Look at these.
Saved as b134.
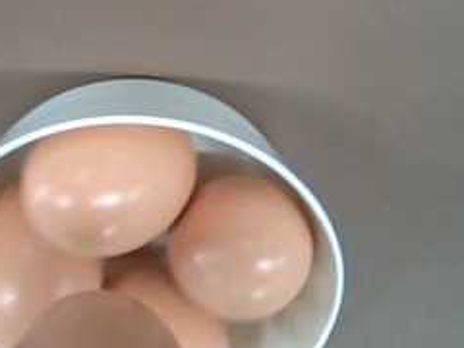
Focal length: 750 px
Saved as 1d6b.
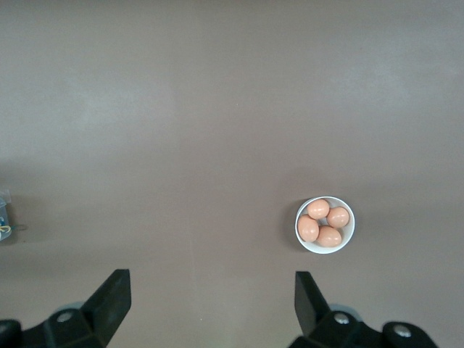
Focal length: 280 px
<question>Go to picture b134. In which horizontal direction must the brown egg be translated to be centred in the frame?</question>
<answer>Right</answer>
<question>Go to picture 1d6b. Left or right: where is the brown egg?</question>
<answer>Right</answer>
